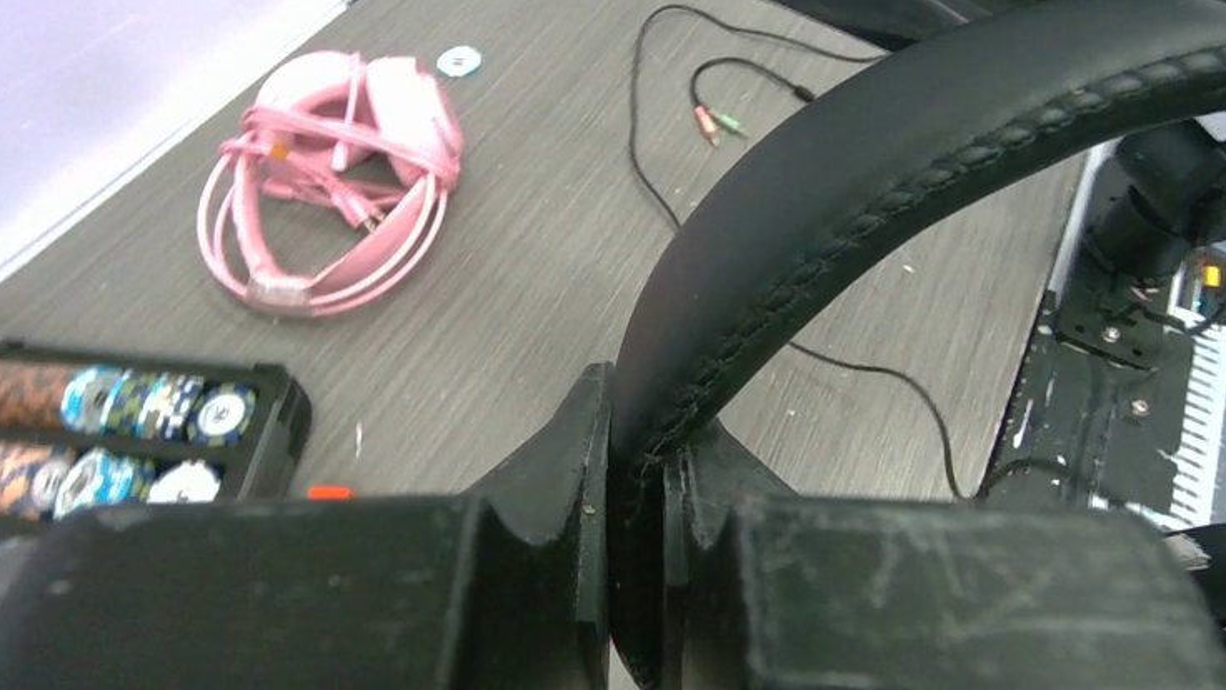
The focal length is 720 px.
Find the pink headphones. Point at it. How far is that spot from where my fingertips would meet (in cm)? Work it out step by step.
Where the fingertips would meet: pixel (634, 380), depth ≈ 14.9 cm
Pink headphones: pixel (338, 110), depth ≈ 54.1 cm
Forward = object depth − fingertip depth = 54.1 − 14.9 = 39.2 cm
Right of the fingertips ≈ -23.0 cm
Down from the fingertips ≈ -15.6 cm
Straight-line distance = √(forward² + right² + down²) = √(39.2² + (-23.0)² + (-15.6)²) = 48.1 cm
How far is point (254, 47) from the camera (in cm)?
69.1
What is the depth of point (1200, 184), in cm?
44.1
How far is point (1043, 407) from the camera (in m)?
0.494
